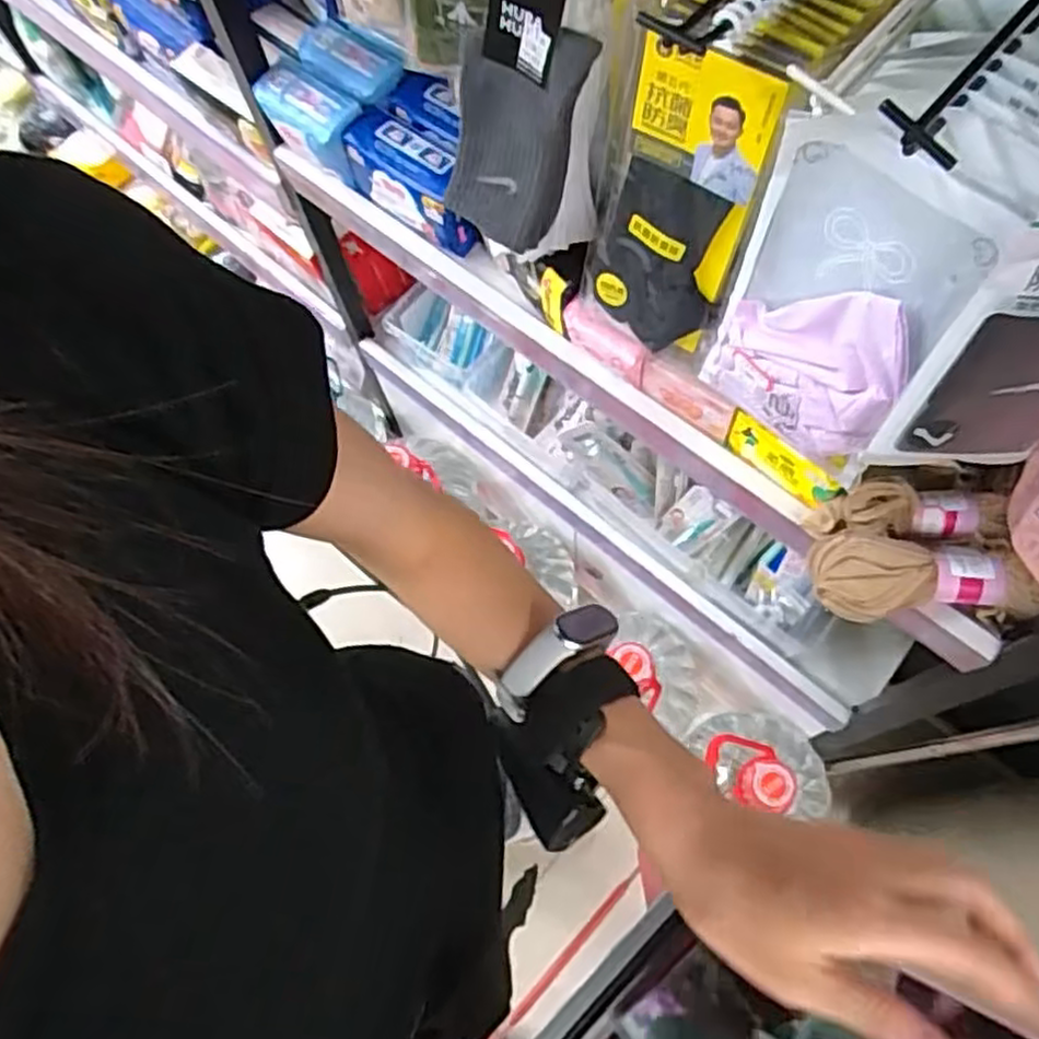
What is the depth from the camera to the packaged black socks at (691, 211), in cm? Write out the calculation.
Edge pixels: (726, 53), (635, 337)
Real size parallel to the image plane ≈ 20.7 cm
Size in pixels = √((726 - 635)² + (337 - 53)²) = 298 px
Focal length ≈ 790 px
Distance from the camera = focal length · real size / size in pixels = 790 · 20.7 / 298 = 54.9 cm
